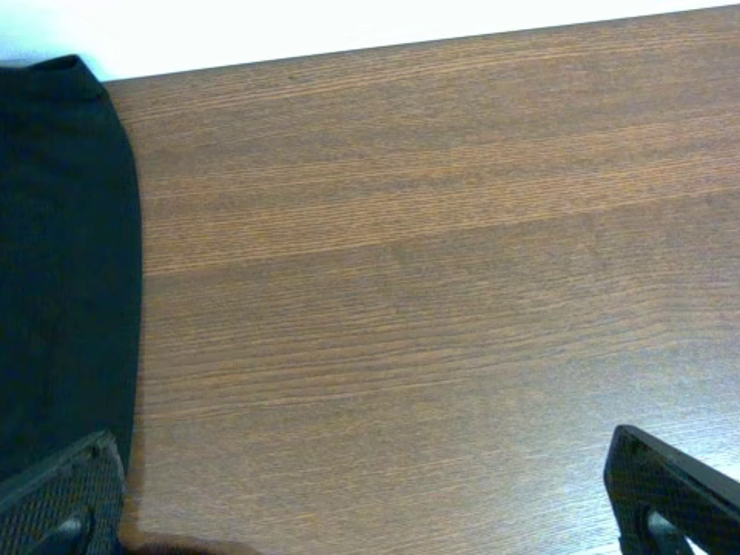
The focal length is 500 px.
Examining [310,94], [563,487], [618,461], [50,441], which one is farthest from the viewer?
[310,94]

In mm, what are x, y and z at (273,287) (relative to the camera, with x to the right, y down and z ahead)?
(-69, 7, 359)

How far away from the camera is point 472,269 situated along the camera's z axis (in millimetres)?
366

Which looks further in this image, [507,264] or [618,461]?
[507,264]

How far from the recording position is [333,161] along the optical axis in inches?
14.62

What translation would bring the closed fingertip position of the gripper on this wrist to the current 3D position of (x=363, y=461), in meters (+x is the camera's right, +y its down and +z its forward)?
(-0.004, 0.094, 0.251)

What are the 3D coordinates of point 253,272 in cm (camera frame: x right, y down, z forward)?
(-8.4, -0.4, 35.9)

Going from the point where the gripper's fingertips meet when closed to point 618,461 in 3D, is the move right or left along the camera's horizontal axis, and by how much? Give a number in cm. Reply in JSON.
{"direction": "right", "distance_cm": 4.7}

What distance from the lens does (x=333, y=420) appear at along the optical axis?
0.349 m

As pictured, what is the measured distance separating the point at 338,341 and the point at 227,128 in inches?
6.99

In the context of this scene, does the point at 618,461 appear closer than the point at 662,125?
Yes

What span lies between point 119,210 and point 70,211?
0.108 feet

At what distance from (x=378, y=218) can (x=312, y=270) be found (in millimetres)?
62

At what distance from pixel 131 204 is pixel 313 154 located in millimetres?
135

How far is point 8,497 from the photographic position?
6.7cm

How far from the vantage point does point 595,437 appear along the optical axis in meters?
0.355

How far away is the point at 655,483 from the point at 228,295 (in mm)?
314

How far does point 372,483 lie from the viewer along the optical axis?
0.345 metres

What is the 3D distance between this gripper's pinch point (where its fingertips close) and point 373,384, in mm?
261

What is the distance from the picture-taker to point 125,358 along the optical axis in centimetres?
34.0

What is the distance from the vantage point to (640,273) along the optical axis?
0.370 m

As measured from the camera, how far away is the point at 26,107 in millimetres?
344

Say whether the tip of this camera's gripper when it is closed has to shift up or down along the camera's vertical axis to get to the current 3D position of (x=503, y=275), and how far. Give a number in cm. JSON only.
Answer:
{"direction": "up", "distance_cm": 3.5}

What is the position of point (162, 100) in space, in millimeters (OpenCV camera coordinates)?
(-155, -132, 372)

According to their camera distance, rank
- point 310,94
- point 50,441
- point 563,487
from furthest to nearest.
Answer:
point 310,94, point 563,487, point 50,441

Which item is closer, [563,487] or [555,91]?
[563,487]

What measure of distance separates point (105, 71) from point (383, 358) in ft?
0.950
